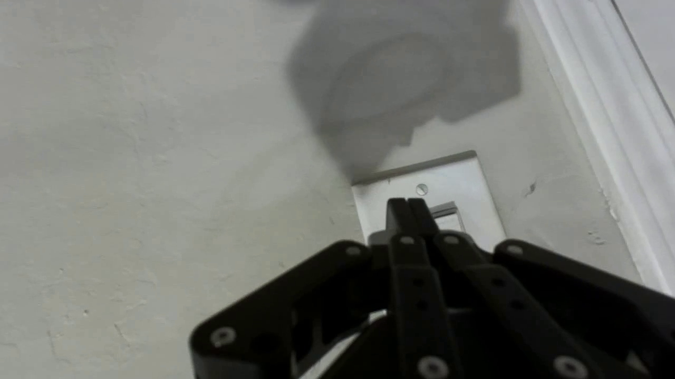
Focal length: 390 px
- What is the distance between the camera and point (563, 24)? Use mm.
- 263 mm
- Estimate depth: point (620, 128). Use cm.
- 23.8 cm
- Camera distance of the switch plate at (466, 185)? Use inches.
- 9.1 in
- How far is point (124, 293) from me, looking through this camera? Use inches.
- 8.6 in
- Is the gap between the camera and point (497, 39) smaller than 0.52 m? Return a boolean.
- True
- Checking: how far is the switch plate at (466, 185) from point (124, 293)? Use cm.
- 20.7 cm
